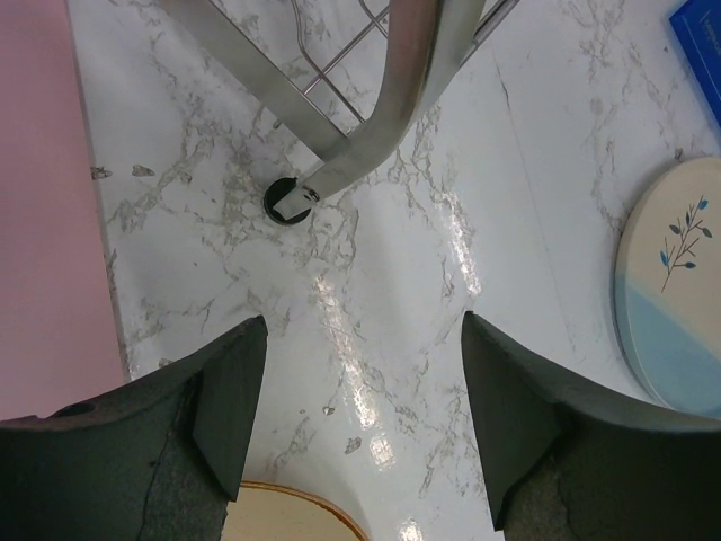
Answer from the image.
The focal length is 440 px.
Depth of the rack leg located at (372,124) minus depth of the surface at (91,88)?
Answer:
About -0.091 m.
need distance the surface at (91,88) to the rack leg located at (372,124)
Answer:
About 0.159 m.
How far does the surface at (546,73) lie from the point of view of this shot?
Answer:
About 0.296 m.
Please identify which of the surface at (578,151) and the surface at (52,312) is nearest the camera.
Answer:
The surface at (52,312).
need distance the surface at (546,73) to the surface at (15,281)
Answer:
About 0.320 m.
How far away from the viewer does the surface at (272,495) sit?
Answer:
About 0.197 m.
